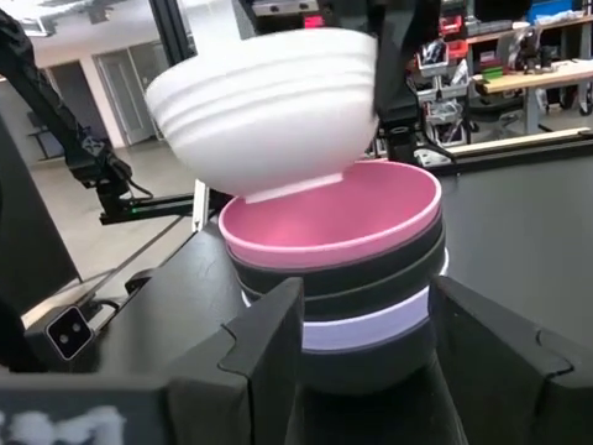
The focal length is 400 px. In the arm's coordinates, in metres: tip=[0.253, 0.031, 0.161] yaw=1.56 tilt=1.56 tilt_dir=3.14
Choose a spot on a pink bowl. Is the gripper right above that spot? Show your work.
Pink bowl: pixel (331, 220)
Where the gripper would land: below the picture
Error right in the picture ≈ -0.019 m
Error up in the picture ≈ 0.203 m
Picture right, in the arm's axes = (cos(yaw), sin(yaw)) = (cos(1.56), sin(1.56)) = (0.011, 1.000)
Picture up, in the arm's axes = (-sin(yaw), cos(yaw)) = (-1.000, 0.011)
Move = error right × picture right + error up × picture up = -0.019 × (0.011, 1.000) + 0.203 × (-1.000, 0.011) = (-0.203, -0.017) m
Goal = tip + move = (0.253, 0.031) + (-0.203, -0.017) = (0.050, 0.014) m
Length of the move = √((-0.203)² + (-0.017)²) = 0.204 m
Lined up (within 0.02 m)? 0.204 ≥ 0.02, so no
